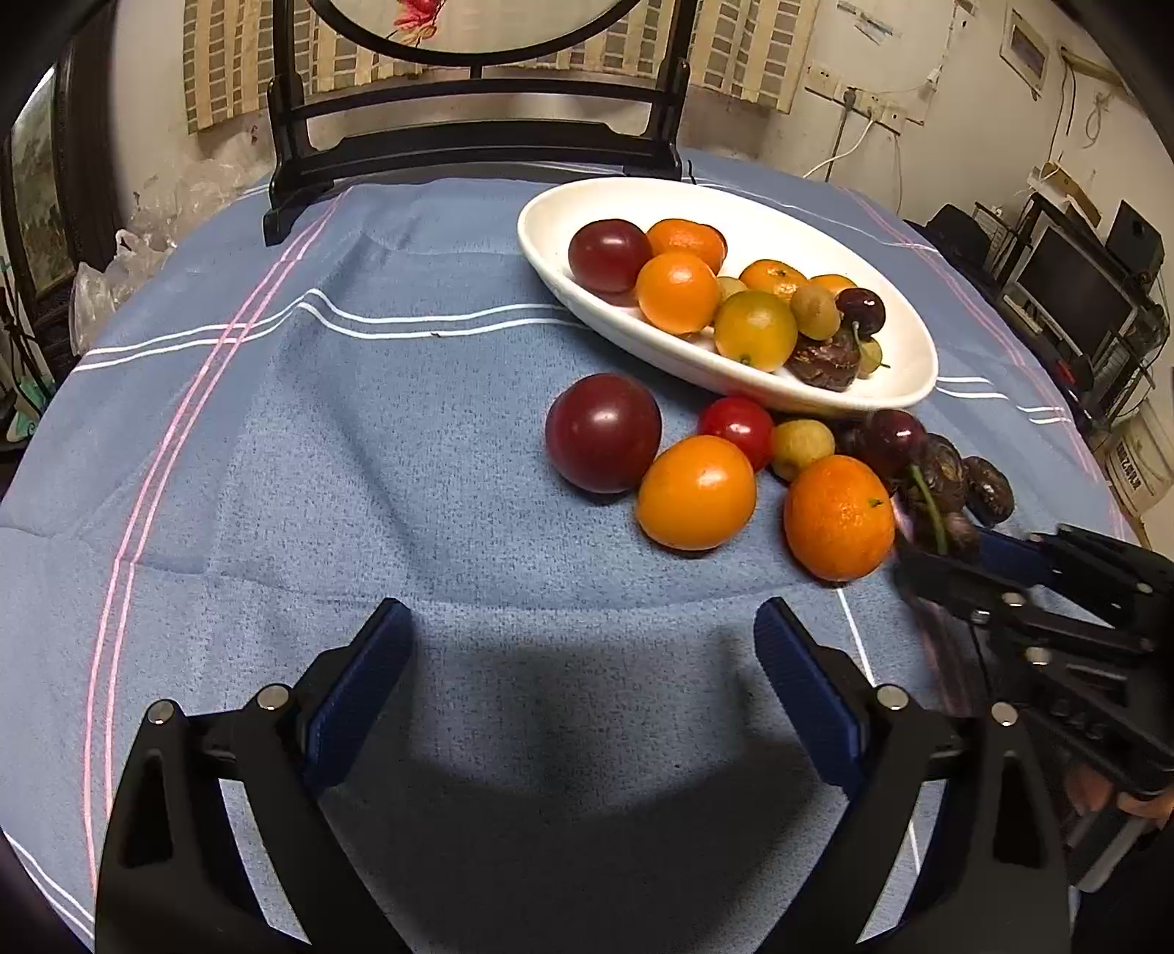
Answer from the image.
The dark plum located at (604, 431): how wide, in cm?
approx. 3.6 centimeters

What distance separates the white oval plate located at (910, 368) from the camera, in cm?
approx. 19.9 centimeters

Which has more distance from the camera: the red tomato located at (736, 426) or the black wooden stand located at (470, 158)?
the black wooden stand

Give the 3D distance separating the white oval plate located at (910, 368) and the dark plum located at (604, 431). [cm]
approx. 19.7 centimeters

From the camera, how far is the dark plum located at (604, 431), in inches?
approx. 5.3 inches

